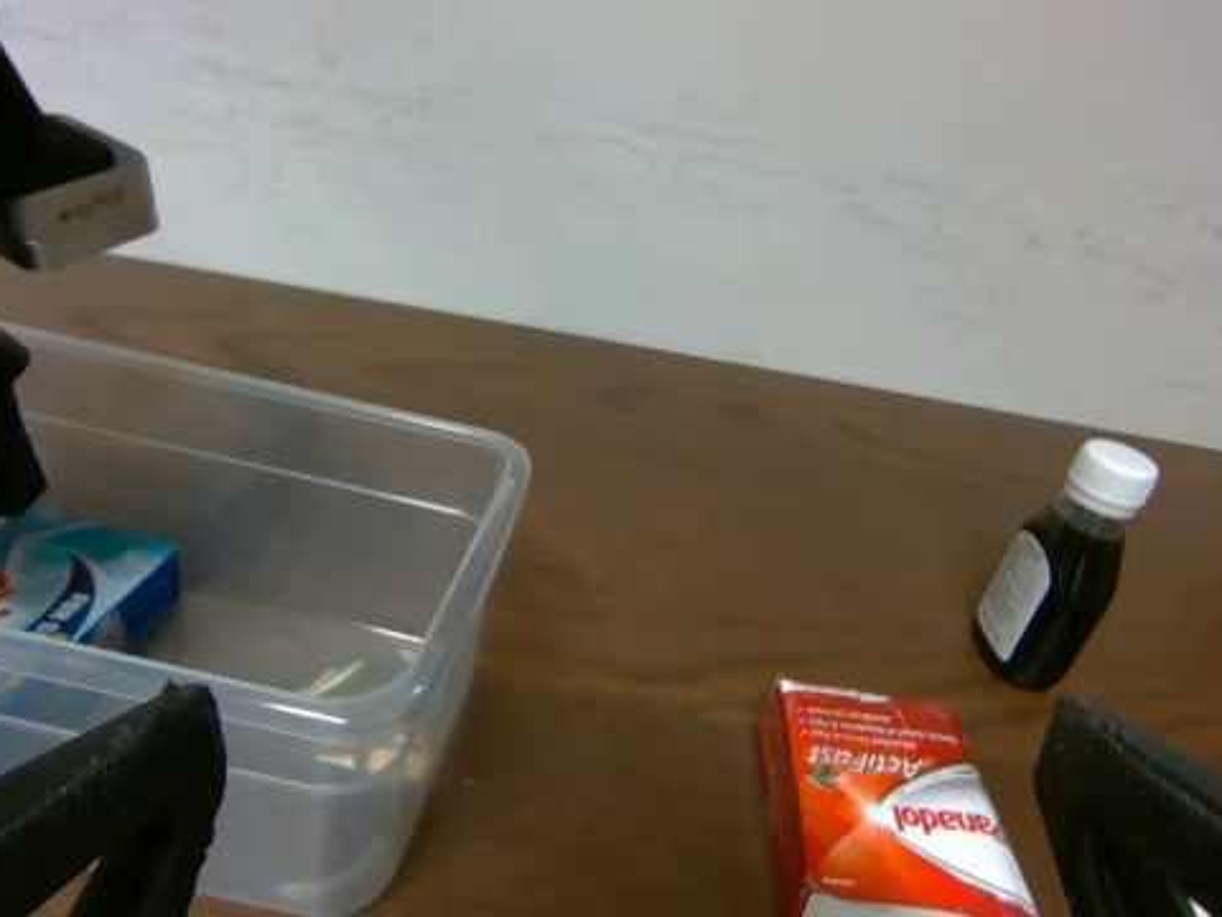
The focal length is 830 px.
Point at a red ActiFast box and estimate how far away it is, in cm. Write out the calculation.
Position in the image: (887, 836)
Edges: (770, 798), (989, 798)
Size in the image = 989 − 770 = 219 px
True size ≈ 6.9 cm
Depth = focal length × true size / size in the image = 830 × 6.9 / 219 = 26.2 cm
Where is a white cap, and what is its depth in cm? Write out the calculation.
Position in the image: (1113, 472)
Edges: (1095, 510), (1127, 446)
Size in the image = √((1127 − 1095)² + (510 − 446)²) = 72 px
True size ≈ 2.9 cm
Depth = focal length × true size / size in the image = 830 × 2.9 / 72 = 33.4 cm
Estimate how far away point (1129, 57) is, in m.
0.51
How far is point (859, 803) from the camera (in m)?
0.26
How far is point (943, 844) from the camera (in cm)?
24.7
